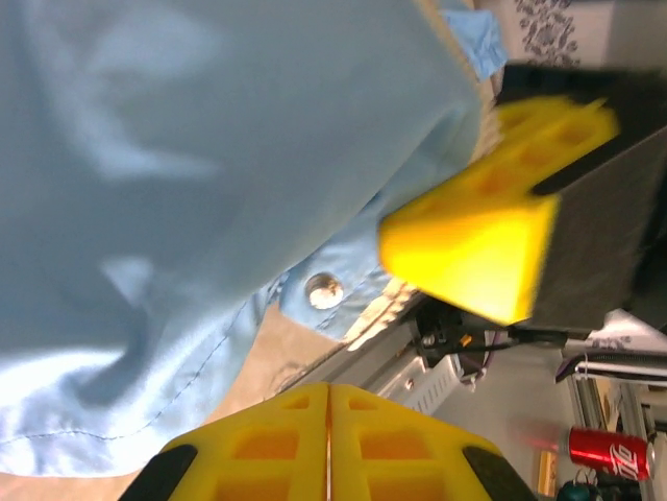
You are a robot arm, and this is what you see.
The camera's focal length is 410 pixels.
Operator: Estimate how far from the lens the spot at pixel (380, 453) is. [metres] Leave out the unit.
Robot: 0.075
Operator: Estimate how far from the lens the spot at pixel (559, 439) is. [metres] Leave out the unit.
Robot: 0.698
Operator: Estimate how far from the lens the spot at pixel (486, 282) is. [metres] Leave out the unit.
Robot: 0.097
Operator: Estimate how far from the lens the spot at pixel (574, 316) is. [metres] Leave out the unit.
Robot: 0.107
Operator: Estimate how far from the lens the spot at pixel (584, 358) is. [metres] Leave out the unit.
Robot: 0.710
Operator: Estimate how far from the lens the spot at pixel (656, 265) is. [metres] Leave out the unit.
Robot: 0.115
